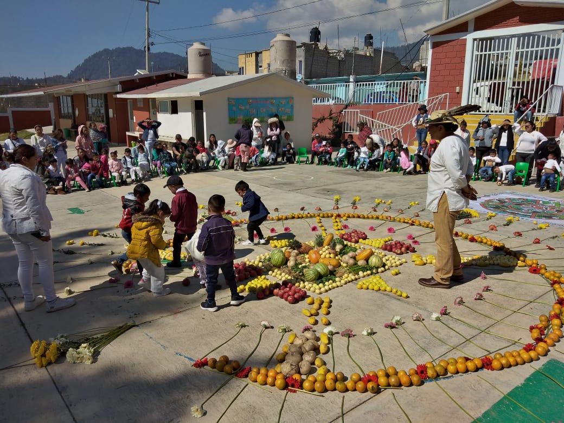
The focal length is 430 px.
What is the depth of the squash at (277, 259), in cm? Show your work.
Opposite edges: (278, 248), (278, 268)
Actual size ≈ 29.5 cm
Size in the image = 268 - 248 = 20 px
Distance = focal length × actual size / size in the image = 430 × 29.5 / 20 = 634.2 cm
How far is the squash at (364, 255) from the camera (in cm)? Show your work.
Opposite edges: (357, 261), (372, 249)
Actual size ≈ 28.4 cm
Size in the image = √((372 - 357)² + (261 - 249)²) = 19 px
Distance = focal length × actual size / size in the image = 430 × 28.4 / 19 = 642.7 cm
